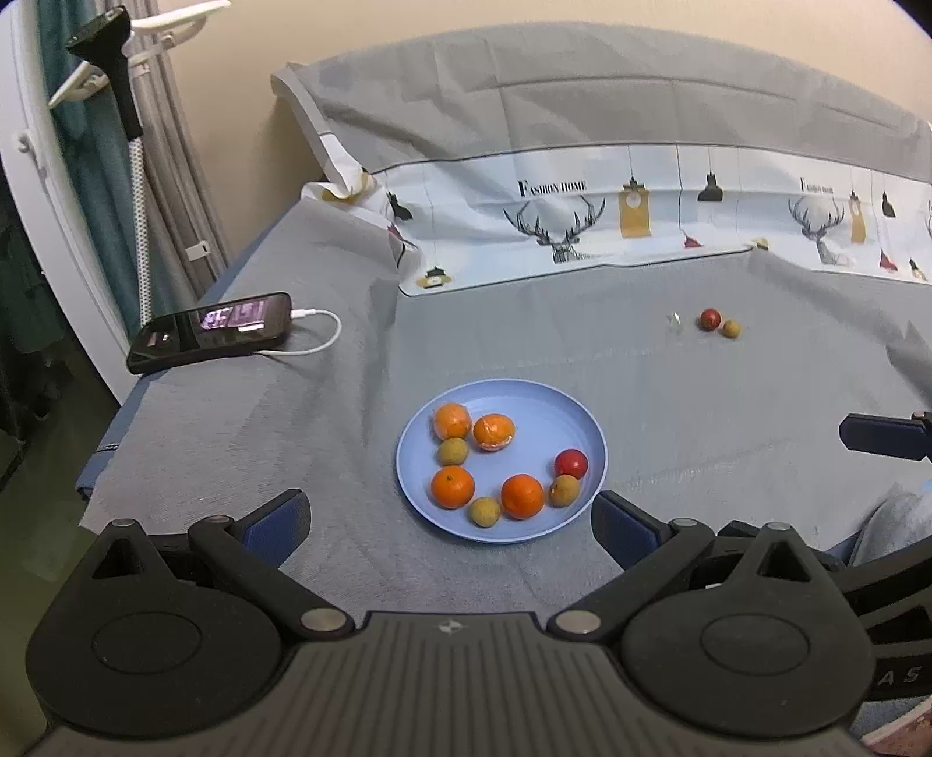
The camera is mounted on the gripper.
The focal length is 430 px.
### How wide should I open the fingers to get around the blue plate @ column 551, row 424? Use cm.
Something like 19.9 cm.

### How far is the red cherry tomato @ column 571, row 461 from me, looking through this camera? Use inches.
15.0 in or so.

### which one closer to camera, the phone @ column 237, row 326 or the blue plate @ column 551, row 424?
The phone is closest.

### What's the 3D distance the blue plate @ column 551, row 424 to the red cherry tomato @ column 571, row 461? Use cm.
Somewhere around 6.6 cm.

